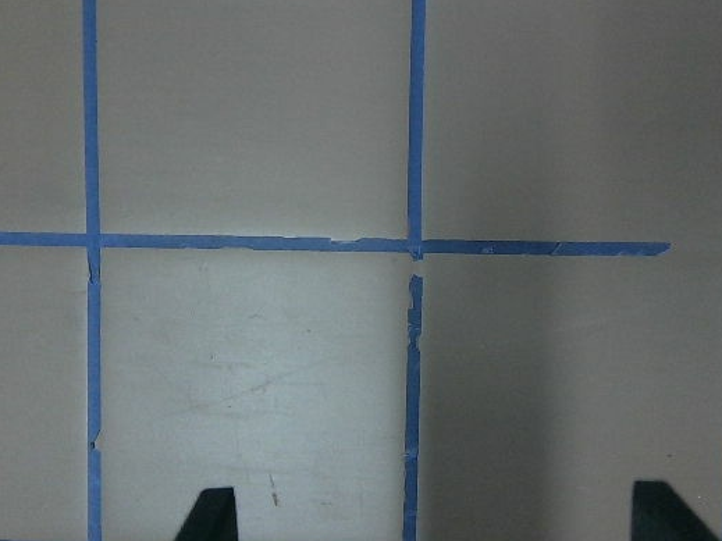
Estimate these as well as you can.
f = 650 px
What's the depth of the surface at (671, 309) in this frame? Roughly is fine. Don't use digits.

forty-seven centimetres

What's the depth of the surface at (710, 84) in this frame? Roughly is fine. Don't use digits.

forty-six centimetres

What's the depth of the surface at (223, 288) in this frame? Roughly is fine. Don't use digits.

forty-nine centimetres

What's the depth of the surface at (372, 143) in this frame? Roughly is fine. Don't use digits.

forty-seven centimetres

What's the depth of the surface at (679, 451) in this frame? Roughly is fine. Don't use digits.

forty-eight centimetres

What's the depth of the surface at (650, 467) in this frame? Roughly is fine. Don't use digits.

forty-eight centimetres

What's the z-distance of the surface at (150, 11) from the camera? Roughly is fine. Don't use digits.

forty-seven centimetres

